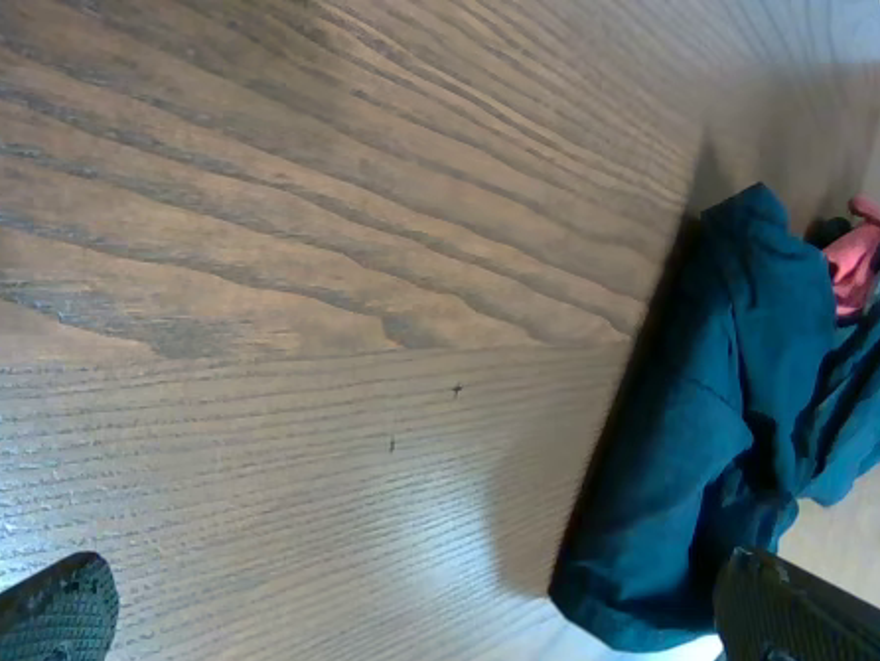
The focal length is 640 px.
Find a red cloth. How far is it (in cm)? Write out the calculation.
Location: (853, 253)
Edges: (830, 245), (878, 268)
Size in pixels = sqrt((878 - 830)^2 + (268 - 245)^2) = 53 px
Real size: about 5.2 cm
Depth = focal length * real size / size in pixels = 640 * 5.2 / 53 = 62.8 cm
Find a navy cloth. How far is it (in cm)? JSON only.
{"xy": [778, 395], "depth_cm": 38.2}
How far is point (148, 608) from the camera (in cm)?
17.4
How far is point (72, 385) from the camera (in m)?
0.145
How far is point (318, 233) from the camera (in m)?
0.187
